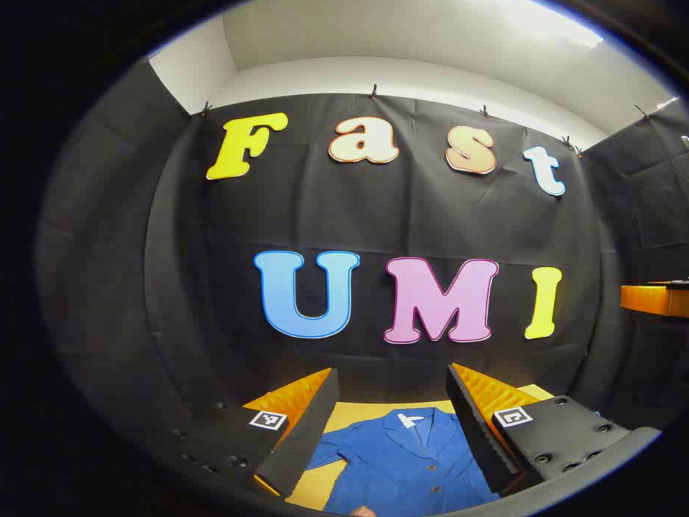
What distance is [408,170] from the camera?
688 mm

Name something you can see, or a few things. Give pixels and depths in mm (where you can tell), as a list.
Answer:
- desk [359, 416]: 680 mm
- jacket [403, 465]

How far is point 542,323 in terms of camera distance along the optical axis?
60.5cm

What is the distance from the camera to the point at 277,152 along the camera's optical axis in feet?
2.477

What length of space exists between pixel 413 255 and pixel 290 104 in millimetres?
847

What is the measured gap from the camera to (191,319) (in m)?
0.751

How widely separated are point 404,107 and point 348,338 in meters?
0.960

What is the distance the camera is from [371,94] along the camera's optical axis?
0.723 m

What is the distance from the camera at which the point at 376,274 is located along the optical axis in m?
0.699

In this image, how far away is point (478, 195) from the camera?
2.161 ft

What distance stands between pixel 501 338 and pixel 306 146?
1012 millimetres

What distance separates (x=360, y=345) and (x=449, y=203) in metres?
0.590

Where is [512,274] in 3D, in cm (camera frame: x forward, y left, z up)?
(63.2, -54.6, -5.4)

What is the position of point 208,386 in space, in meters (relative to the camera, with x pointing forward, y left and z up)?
(0.700, 0.578, -0.550)

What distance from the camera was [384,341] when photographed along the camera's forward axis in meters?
0.707
